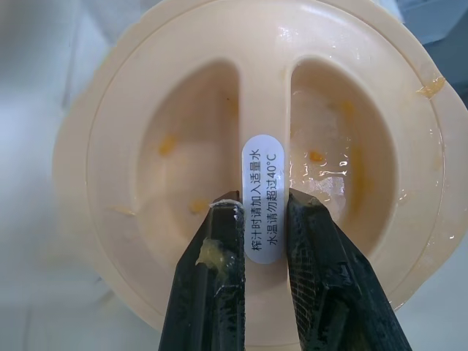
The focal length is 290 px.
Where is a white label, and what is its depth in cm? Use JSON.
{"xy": [262, 153], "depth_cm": 9.1}
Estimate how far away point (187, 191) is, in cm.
11.3
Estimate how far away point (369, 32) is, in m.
0.10
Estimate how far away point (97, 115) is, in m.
0.10
